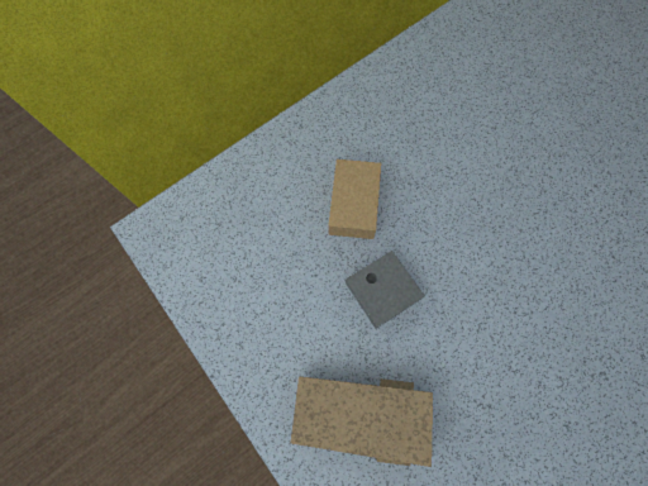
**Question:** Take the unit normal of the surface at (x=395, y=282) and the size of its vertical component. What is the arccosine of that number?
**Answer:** 0 deg

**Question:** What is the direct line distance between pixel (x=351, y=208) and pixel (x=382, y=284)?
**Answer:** 92 mm

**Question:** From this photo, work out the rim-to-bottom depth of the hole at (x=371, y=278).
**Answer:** 10 mm

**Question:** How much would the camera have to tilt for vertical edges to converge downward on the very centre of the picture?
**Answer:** 19 deg

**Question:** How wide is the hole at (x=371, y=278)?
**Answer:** 12 mm

